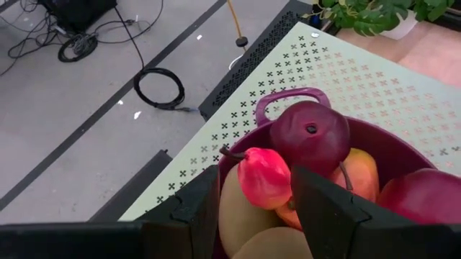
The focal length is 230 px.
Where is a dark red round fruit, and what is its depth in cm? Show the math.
Pixel: (310, 137)
Edges: (276, 120), (346, 155)
Size in pixels = sqrt((346 - 276)^2 + (155 - 120)^2) = 78 px
Actual size: about 4.1 cm
Depth = focal length * actual size / size in pixels = 230 * 4.1 / 78 = 12.1 cm
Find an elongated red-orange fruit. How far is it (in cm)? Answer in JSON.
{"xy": [266, 176], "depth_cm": 10.6}
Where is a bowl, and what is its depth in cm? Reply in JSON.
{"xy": [403, 147], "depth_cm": 14.1}
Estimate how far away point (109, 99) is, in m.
1.584
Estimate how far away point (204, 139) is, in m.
0.234
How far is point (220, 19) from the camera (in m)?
1.749
